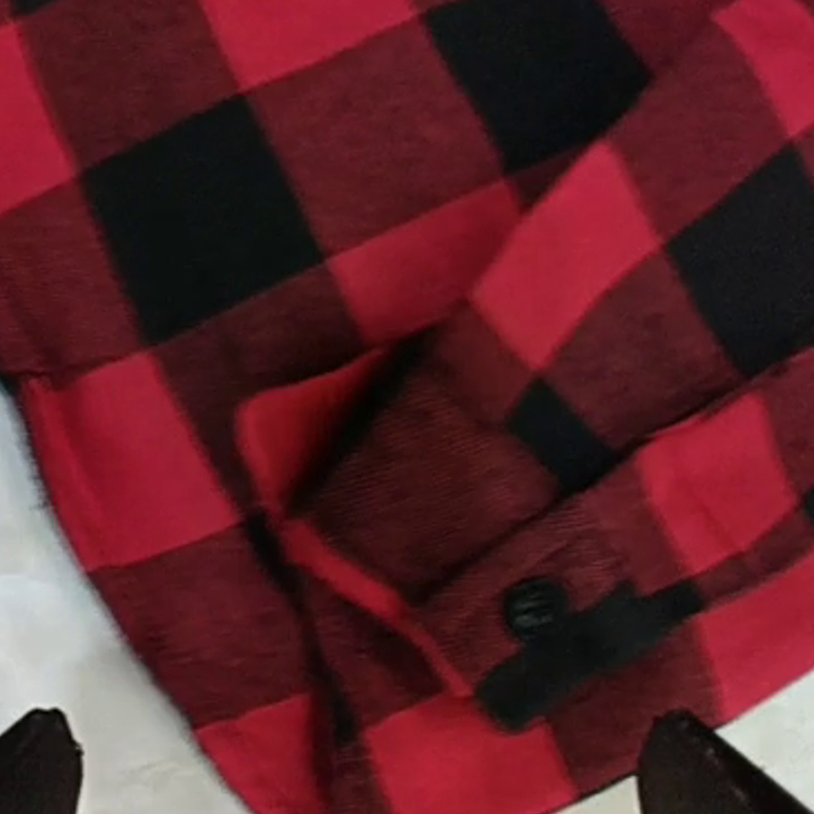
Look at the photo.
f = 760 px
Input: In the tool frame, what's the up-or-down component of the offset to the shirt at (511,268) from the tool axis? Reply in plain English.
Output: 0.05m up relative to the gripper axis.
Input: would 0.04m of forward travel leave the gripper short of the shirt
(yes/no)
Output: Yes
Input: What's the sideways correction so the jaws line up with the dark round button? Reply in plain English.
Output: 0.03m right or so.
